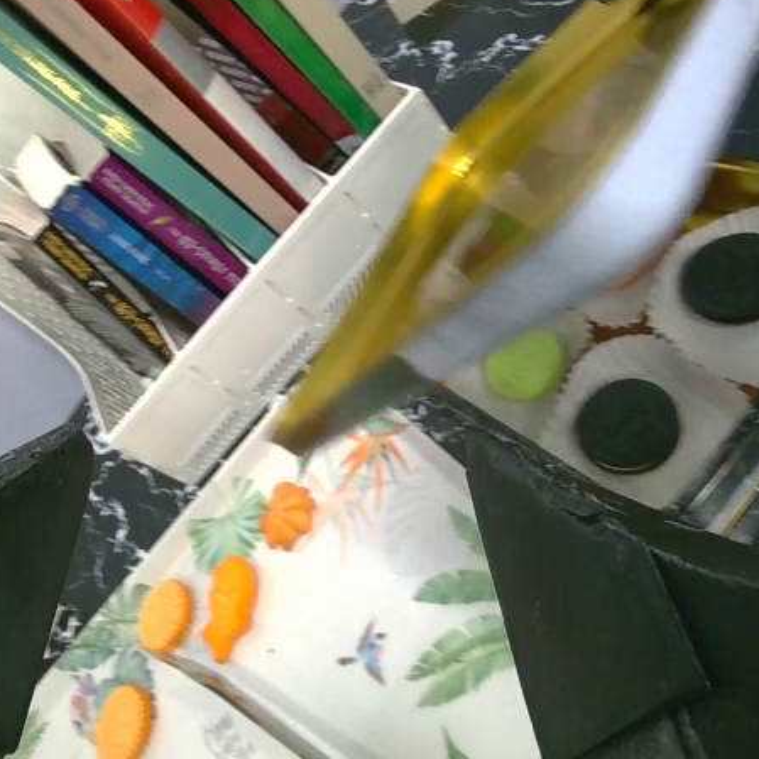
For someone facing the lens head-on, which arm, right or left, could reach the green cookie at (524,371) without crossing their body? Left.
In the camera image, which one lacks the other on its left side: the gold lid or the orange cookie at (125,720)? The orange cookie.
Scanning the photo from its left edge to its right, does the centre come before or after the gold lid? Before.
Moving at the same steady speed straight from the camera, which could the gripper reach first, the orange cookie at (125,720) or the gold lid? The gold lid.
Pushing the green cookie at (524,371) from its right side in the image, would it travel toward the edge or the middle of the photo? The middle.
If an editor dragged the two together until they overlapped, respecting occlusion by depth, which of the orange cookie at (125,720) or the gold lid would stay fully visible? The gold lid.
